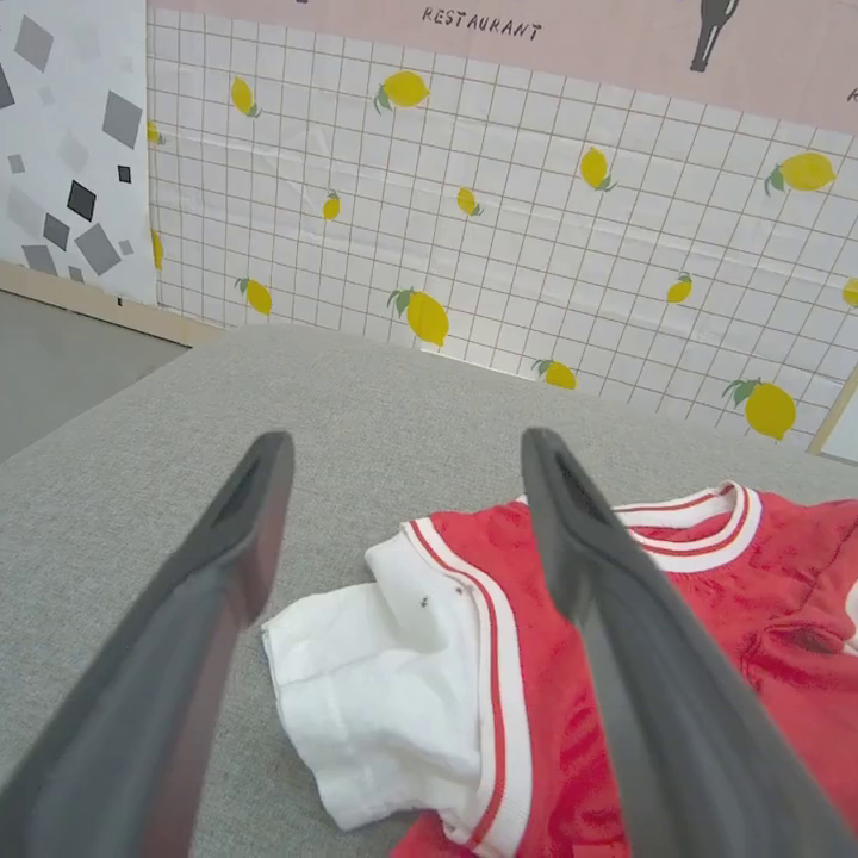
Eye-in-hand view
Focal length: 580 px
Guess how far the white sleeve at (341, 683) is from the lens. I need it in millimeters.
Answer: 202 millimeters
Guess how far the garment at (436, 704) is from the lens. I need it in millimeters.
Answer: 197 millimeters
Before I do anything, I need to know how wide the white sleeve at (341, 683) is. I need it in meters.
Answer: 0.072 meters
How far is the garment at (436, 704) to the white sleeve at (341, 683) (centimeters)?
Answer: 3.4 centimeters
